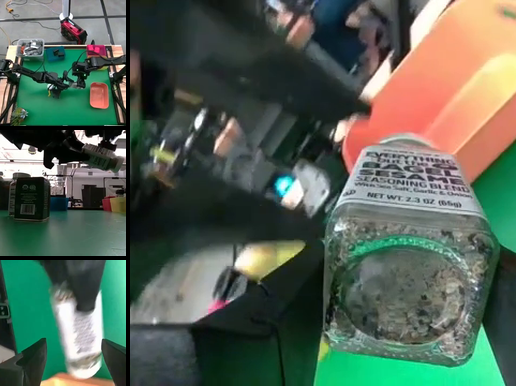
**Question:** From this vantage point, how far off is the point at x=145, y=262 in mm?
**Answer:** ~139 millimetres

**Question:** Is it the point at x=351, y=151 or the point at x=454, y=334 that's closer to the camera?
**Answer:** the point at x=454, y=334

**Question:** Is the point at x=428, y=357 in excess of 30 millimetres from the lens?
**Answer:** yep

